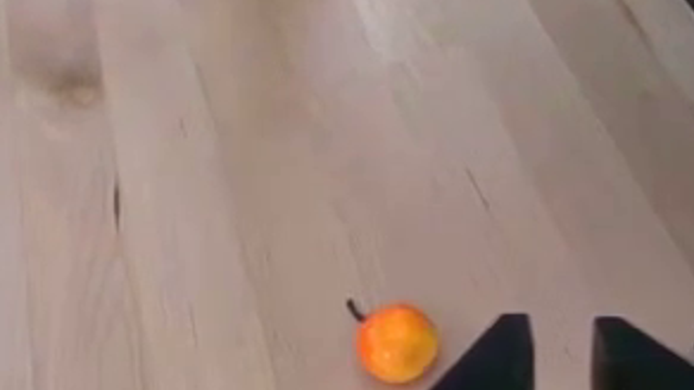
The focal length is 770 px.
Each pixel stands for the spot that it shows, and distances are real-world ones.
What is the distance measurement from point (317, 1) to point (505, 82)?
124mm

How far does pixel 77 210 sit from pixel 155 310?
7.2 cm

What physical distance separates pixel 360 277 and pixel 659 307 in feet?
0.44

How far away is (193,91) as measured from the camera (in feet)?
1.42

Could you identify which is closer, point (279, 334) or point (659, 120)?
point (279, 334)

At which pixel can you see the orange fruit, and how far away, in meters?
(398,343), 0.303 meters

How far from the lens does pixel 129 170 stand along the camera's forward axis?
16.02 inches

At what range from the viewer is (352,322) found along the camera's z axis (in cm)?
34.0

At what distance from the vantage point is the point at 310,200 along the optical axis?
380mm

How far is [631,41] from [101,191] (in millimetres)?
285

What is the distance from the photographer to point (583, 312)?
1.063ft

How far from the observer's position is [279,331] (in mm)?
343

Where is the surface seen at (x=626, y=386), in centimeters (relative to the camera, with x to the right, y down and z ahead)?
(3.1, 2.1, 8.1)

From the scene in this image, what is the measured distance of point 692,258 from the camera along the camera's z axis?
33.0 cm

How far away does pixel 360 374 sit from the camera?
32.6 cm

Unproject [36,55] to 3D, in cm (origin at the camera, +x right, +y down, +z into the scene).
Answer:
(-16.5, -7.6, 46.4)

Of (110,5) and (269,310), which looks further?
(110,5)
